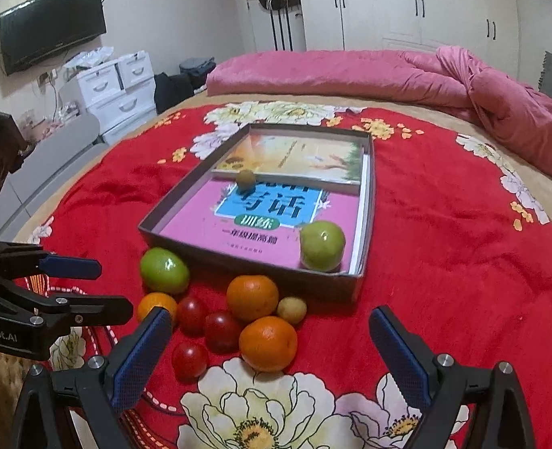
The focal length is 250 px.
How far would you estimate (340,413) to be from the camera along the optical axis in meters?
0.122

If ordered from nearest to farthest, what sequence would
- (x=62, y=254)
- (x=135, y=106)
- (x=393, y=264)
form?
(x=393, y=264)
(x=62, y=254)
(x=135, y=106)

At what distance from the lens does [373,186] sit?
0.840 ft

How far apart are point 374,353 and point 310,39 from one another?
111.34 inches

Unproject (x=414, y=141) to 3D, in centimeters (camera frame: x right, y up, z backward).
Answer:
(24.6, 15.0, -37.1)

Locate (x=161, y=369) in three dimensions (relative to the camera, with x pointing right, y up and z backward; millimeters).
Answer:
(-93, -116, -160)

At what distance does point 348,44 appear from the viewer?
1971 mm

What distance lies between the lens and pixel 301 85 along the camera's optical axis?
68.1 cm

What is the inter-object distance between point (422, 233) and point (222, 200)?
0.783ft

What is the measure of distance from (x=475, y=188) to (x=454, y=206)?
74 millimetres

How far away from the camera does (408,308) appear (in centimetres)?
17.3

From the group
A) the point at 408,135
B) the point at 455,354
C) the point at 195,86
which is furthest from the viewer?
the point at 195,86

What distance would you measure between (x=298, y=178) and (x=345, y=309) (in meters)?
0.177

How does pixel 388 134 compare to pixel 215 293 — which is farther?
pixel 388 134

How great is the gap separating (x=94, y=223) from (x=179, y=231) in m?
0.169

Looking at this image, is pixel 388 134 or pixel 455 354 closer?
pixel 455 354

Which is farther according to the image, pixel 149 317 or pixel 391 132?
pixel 391 132

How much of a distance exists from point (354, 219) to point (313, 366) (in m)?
0.160

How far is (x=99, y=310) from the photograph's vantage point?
0.344 ft

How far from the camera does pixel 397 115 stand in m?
0.462

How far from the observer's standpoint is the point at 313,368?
152 millimetres

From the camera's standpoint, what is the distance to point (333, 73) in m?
0.653

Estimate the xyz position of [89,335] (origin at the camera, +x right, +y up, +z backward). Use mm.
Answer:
(-187, -109, -176)
